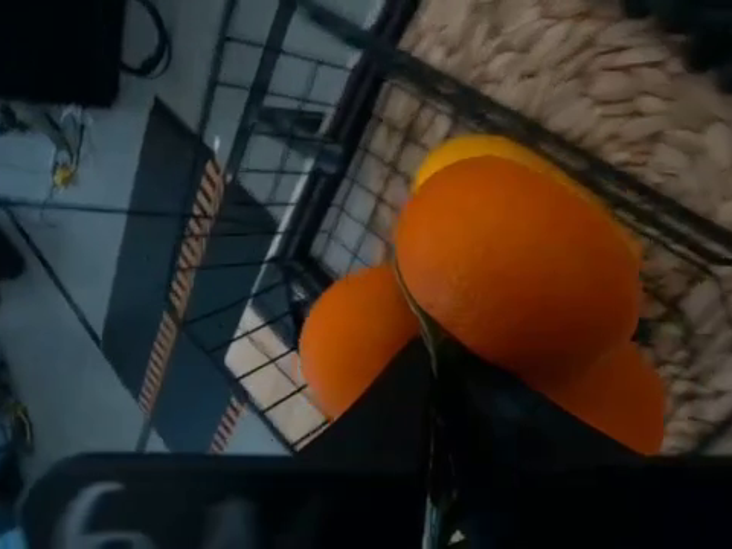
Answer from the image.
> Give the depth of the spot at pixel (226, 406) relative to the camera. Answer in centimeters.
Somewhere near 206.6 cm.
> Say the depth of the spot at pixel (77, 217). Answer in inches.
102.1 in.
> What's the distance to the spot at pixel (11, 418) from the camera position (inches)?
Close to 144.3 in.
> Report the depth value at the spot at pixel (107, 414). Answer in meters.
2.794 m from the camera.
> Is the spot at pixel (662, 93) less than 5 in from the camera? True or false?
False
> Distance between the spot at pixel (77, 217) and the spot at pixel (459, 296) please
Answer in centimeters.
It's about 292.3 cm.
